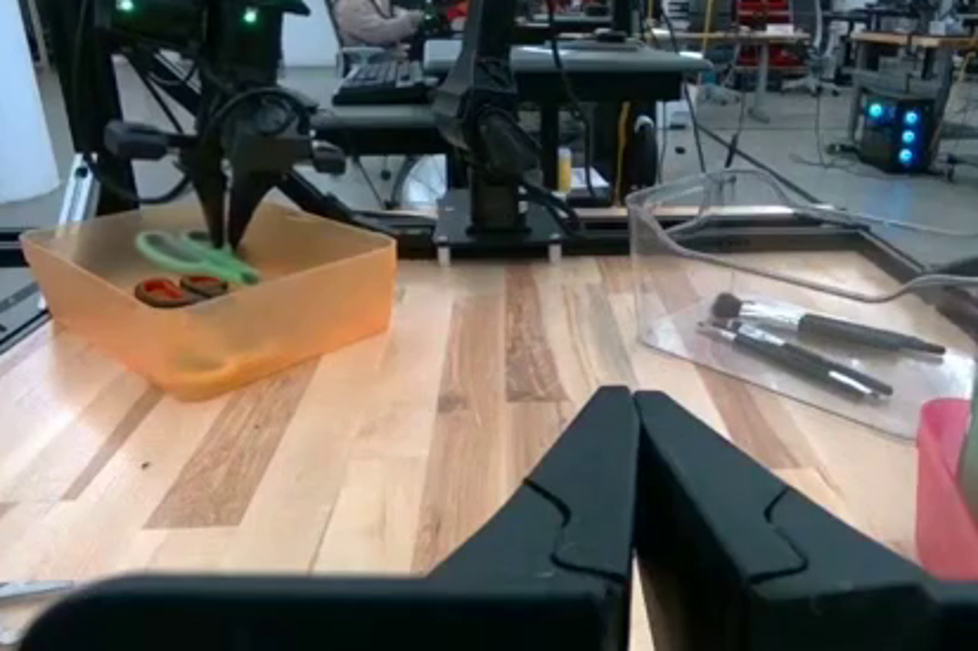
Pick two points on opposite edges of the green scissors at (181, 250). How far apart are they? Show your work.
Physical size: about 9.3 cm
Opposite edges: (135, 243), (242, 261)
Size in pixels = sqrt((242 - 135)^2 + (261 - 243)^2) = 109 px
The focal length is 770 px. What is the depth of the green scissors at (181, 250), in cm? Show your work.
Distance = focal length * physical size / size in pixels = 770 * 9.3 / 109 = 65.7 cm
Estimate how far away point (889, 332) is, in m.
0.577
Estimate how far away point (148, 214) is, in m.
0.662
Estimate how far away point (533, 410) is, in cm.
47.8
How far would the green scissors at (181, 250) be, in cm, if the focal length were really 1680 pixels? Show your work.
Distance = focal length * physical size / size in pixels = 1680 * 9.3 / 109 = 143.3 cm
